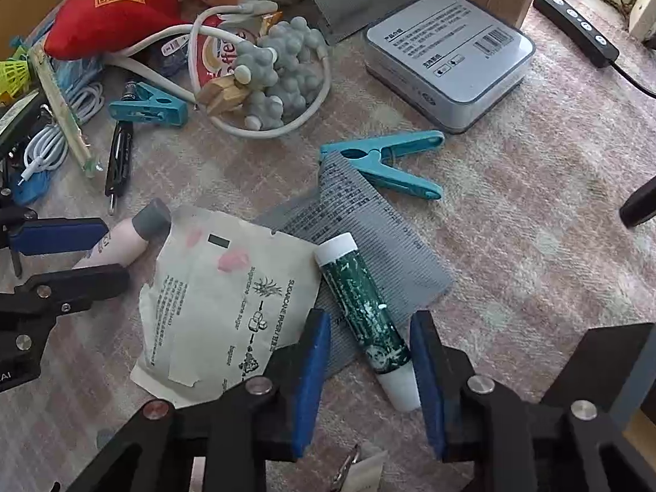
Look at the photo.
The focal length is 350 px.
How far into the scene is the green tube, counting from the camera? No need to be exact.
Approx. 112mm.
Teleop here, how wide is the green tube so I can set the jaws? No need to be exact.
Approx. 14mm.
